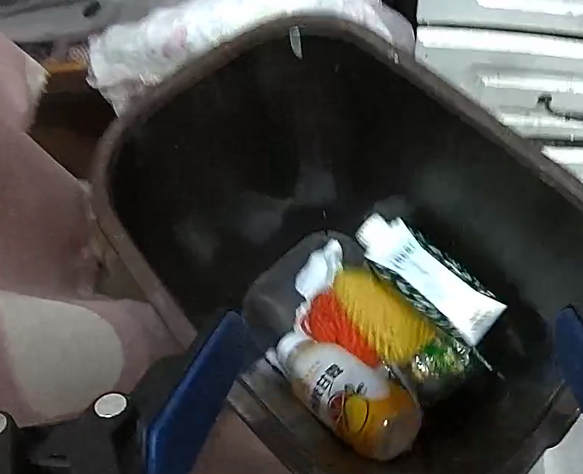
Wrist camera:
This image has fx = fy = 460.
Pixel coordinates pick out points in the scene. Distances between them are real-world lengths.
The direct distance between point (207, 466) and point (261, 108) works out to 252 mm.
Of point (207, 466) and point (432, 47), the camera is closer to point (207, 466).
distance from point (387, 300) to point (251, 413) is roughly 213 mm
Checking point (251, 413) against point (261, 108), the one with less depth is point (251, 413).
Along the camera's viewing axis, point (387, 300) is 380 mm out.
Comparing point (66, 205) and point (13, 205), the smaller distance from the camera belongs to point (13, 205).
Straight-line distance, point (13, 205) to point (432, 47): 413 mm.
